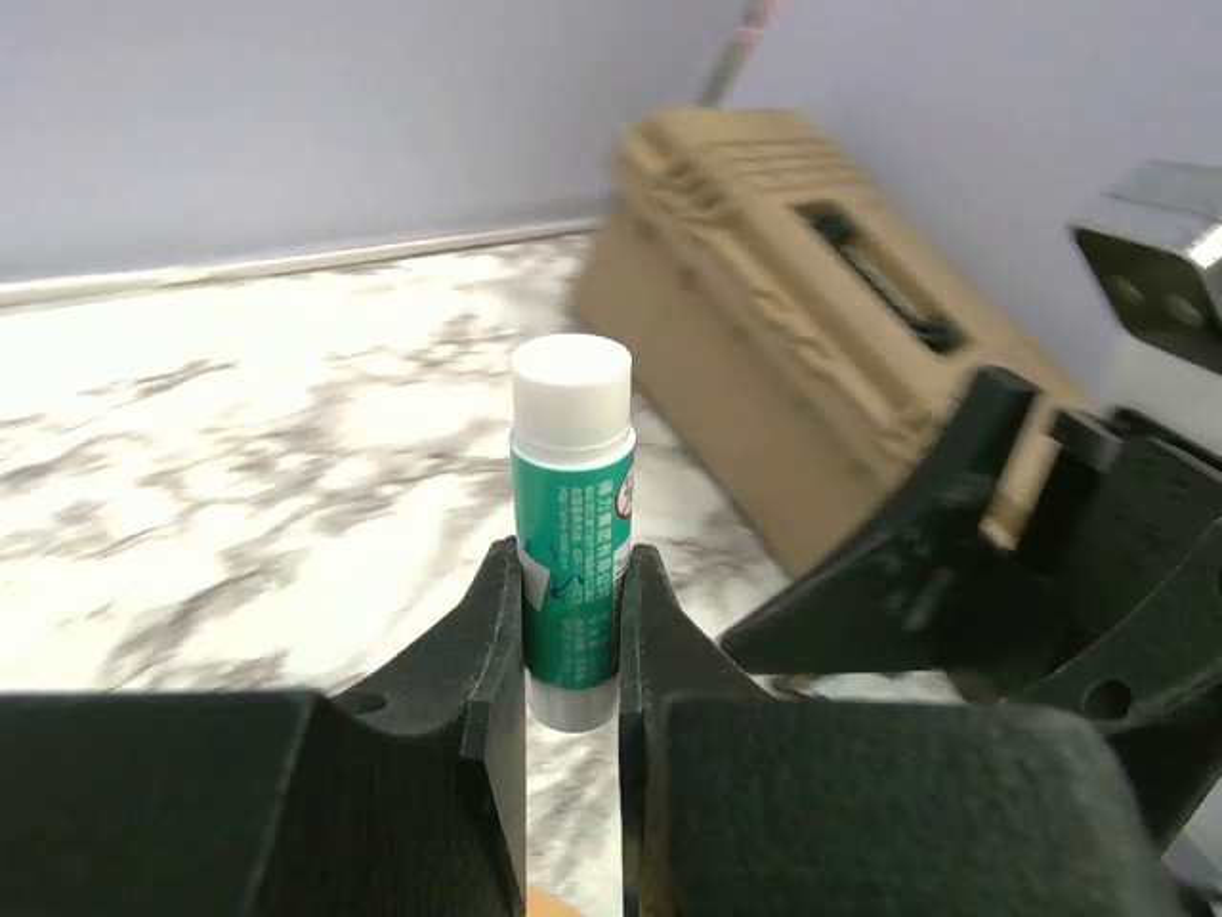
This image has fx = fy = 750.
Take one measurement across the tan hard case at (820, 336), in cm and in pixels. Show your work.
True size ≈ 28.0 cm
Edges: (699, 460), (920, 236)
Size in the image = √((920 − 699)² + (460 − 236)²) = 315 px
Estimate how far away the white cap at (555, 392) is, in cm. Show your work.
True size ≈ 1.7 cm
Edges: (512, 392), (629, 392)
Size in the image = 629 − 512 = 117 px
Distance = focal length × true size / size in the image = 750 × 1.7 / 117 = 10.9 cm
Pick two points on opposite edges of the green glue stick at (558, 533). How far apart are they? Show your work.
True size ≈ 1.8 cm
Edges: (518, 533), (629, 533)
Size in the image = 629 − 518 = 111 px
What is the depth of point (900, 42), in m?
0.683
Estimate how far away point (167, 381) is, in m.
0.503
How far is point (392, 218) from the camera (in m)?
0.672
